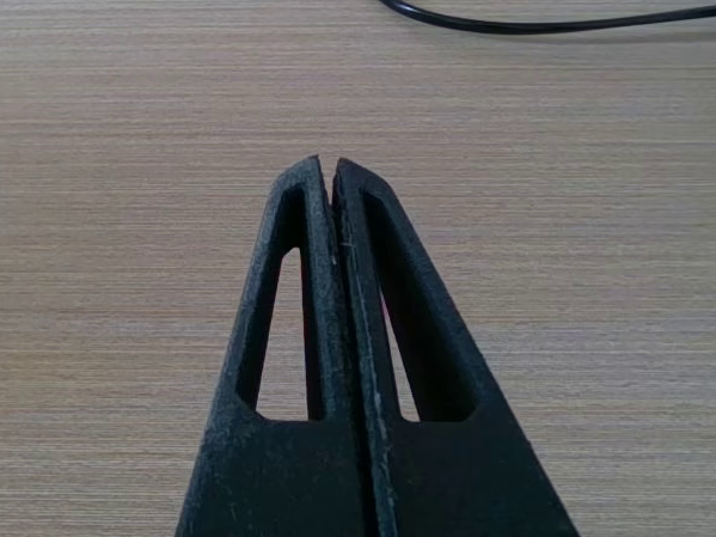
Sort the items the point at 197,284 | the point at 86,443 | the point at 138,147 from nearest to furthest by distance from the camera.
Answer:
the point at 86,443, the point at 197,284, the point at 138,147

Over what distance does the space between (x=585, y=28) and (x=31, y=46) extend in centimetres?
22.3

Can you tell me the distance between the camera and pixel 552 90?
295 mm

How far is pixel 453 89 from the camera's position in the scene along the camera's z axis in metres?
0.293

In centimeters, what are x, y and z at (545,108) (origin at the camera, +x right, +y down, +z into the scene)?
(6.8, -5.9, 28.9)

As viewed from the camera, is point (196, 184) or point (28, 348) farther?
point (196, 184)

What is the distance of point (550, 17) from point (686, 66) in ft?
0.182

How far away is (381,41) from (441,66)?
0.027 meters

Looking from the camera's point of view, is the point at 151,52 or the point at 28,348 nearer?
the point at 28,348

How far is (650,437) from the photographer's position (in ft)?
0.708

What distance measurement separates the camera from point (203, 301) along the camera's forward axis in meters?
0.230

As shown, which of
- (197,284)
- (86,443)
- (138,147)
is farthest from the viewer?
(138,147)

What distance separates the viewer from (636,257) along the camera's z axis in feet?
0.822

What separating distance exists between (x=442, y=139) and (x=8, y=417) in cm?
16.8

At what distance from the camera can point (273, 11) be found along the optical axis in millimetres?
315

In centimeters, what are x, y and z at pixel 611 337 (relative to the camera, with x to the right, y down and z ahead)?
(7.1, 1.9, 23.3)

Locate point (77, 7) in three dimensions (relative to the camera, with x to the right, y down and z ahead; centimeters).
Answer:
(-11.9, -11.1, 31.1)

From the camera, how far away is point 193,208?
0.251m

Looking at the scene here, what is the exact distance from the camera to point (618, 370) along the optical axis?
0.227 meters

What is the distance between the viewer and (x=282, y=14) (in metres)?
0.314

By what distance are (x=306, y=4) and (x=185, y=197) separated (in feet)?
0.380

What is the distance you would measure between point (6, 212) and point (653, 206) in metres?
0.213

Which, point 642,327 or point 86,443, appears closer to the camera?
point 86,443
